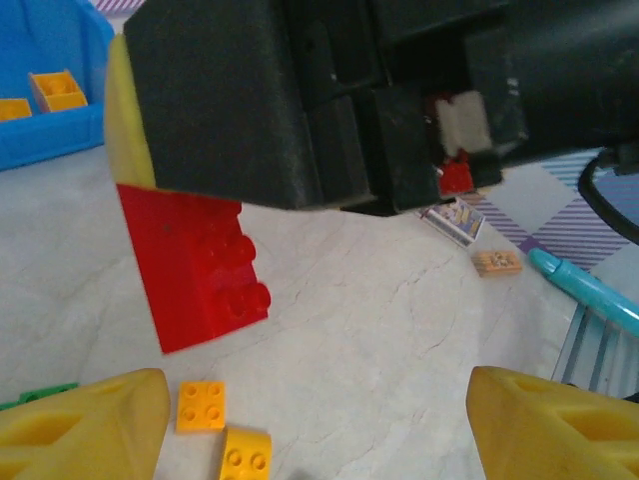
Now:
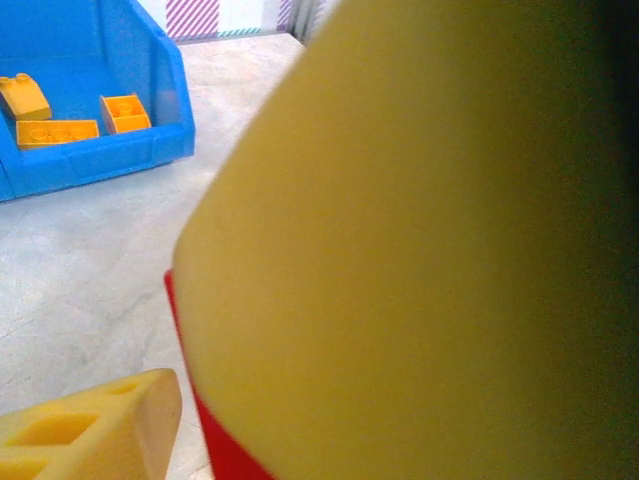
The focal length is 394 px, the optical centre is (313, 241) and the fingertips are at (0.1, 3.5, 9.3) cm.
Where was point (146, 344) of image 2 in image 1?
[100, 318]
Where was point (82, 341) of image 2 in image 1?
[33, 320]
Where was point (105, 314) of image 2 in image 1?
[55, 293]
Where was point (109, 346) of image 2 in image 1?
[62, 323]
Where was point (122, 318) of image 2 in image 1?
[73, 296]
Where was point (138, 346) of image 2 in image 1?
[92, 321]
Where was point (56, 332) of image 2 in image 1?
[5, 312]
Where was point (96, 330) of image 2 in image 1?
[47, 308]
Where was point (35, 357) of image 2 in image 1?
out of view
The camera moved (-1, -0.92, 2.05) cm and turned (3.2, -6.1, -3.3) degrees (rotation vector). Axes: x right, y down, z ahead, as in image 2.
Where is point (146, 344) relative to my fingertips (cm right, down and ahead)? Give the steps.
In image 1: (100, 318)
Lens distortion: small
Corrected for the turn = (100, 318) rotated by (-3.2, 6.1, 3.3) degrees = (145, 326)
Parallax in y = 326 − 344 = -18 px
Pixels from centre = 326 − 241 = 85 px
Depth = (focal length × move down − pixels from centre × move ahead) ÷ parallax = (394 × (-0.92) − 85 × 2.05) ÷ (-18) = (-362.48 − 174.25) ÷ (-18) = -536.73 ÷ (-18) = 29.8 cm
Right of the camera ≈ -12.8 cm
Down from the camera ≈ 7.9 cm
From the fingertips = (right, down, depth) − fingertips = (-12.8, 7.9, 29.8) − (0.1, 3.5, 9.3) = (-12.9, 4.4, 20.5) cm
Between the fingers? no
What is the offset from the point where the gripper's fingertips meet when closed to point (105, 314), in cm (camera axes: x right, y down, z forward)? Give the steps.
In image 1: (55, 293)
Lens distortion: small, but the shift is too small to rely on once the turn is undone
Estimated depth ≈ 29.6 cm
Right of the camera ≈ -15.8 cm
Down from the camera ≈ 5.6 cm
From the fingertips = (right, down, depth) − fingertips = (-15.8, 5.6, 29.6) − (0.1, 3.5, 9.3) = (-15.9, 2.1, 20.3) cm
Between the fingers? no
